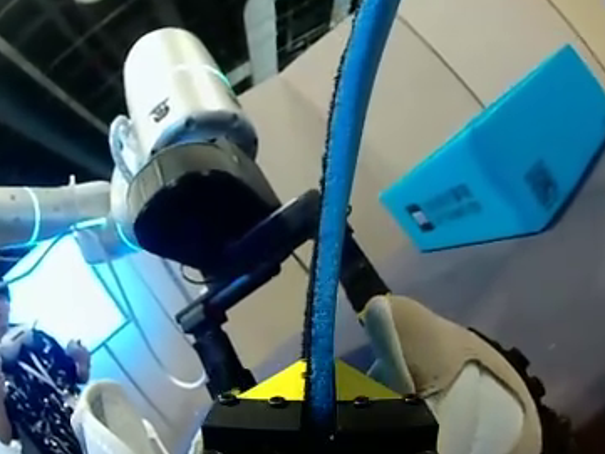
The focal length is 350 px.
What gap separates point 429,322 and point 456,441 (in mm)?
44

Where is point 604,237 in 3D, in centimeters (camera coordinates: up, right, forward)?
(-0.7, 25.3, 21.7)

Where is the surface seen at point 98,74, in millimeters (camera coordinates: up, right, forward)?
(2263, -3067, 4258)

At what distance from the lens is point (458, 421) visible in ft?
0.296

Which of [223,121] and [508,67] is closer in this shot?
[223,121]

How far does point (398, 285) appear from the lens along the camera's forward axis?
588mm

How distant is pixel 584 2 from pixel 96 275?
3.166 metres

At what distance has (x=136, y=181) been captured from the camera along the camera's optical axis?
17.0cm

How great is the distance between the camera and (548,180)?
0.330 metres

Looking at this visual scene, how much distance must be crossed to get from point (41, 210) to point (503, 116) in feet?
2.270

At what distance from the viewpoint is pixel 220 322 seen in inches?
9.15

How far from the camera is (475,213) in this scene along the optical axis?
0.424 m

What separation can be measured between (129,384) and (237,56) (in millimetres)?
5548

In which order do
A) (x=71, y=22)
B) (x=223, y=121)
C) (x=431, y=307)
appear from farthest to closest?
(x=71, y=22), (x=431, y=307), (x=223, y=121)

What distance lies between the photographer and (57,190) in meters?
0.539

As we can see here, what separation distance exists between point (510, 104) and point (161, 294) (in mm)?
1976

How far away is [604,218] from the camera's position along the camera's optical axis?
0.770ft

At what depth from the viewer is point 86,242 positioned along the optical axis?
60.8 cm

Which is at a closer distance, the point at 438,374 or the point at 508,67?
the point at 438,374

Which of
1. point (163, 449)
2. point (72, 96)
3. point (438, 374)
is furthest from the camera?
point (72, 96)

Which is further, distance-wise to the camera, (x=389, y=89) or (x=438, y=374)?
(x=389, y=89)

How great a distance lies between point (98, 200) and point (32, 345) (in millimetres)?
961

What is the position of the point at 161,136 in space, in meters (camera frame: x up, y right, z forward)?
(0.065, -0.102, 0.235)
